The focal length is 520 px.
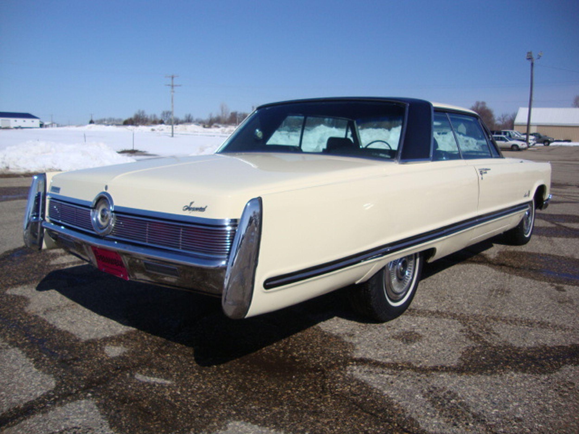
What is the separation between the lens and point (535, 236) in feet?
22.2

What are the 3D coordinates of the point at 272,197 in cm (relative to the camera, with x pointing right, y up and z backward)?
(-8, 10, -253)

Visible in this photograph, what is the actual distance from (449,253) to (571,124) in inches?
3326

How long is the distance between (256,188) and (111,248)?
2.98 ft

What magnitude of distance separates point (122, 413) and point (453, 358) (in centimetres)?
188

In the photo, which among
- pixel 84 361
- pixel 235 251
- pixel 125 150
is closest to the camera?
pixel 235 251

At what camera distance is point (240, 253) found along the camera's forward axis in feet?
7.80

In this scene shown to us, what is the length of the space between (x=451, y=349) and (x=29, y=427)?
235cm

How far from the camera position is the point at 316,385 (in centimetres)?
273

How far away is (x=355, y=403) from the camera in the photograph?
2.54m

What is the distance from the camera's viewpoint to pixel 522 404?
2.56 meters

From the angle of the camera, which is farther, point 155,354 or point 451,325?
point 451,325

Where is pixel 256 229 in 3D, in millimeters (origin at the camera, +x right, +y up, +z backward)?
(-155, -59, -2416)

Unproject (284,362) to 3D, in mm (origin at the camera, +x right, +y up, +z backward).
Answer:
(-26, -843, -3002)

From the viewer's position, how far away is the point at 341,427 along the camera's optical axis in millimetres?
2338

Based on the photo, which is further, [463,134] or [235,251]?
[463,134]

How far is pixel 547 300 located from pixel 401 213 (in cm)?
180

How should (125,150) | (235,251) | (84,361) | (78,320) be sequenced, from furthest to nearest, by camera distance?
(125,150) → (78,320) → (84,361) → (235,251)

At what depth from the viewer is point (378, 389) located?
8.82 ft

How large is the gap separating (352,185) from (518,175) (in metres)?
2.91

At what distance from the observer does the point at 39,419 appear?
2352 millimetres

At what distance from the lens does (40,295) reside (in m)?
4.07

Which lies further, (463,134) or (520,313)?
(463,134)
